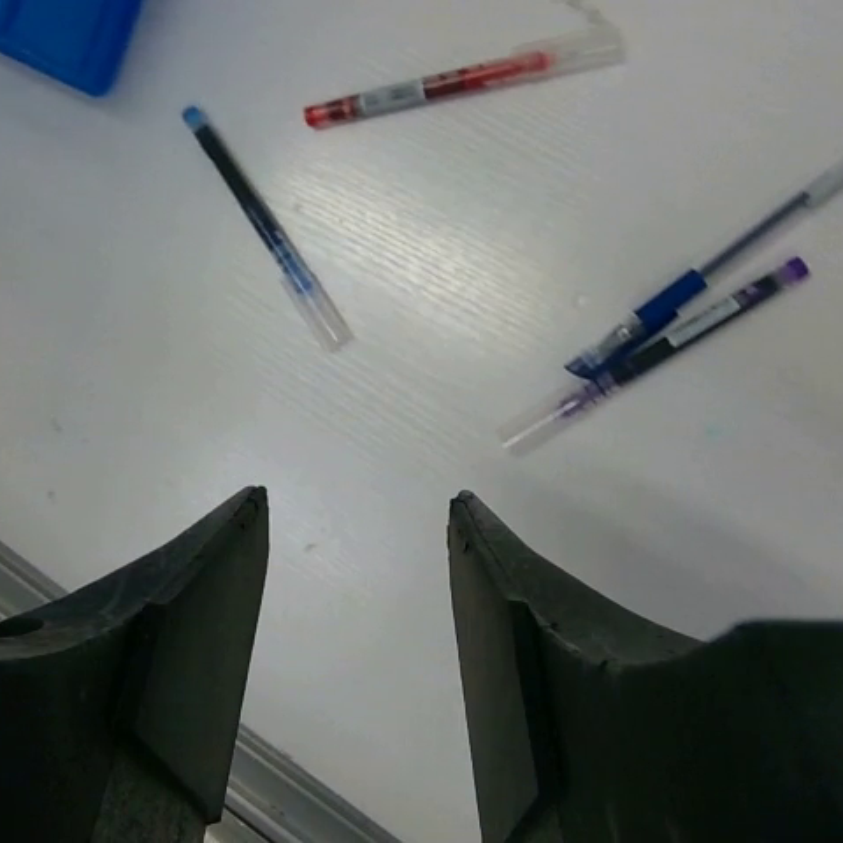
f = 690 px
### Tell me whether the blue pen located at (302, 285) is left or right of the end effector.
For the blue pen located at (302, 285), it's left.

### How far does the hand have to reach forward to get level with the red pen located at (590, 48)? Report lengths in millimeters.
About 228 millimetres along the axis.

### Give the lateral move that would center the gripper on the red pen located at (590, 48). Report lengths in millimeters.
Approximately 93 millimetres right.

### fingertips to the blue pen located at (302, 285), forward component along the gripper's pointing direction only? Report lengths in millimeters.
Approx. 183 millimetres.

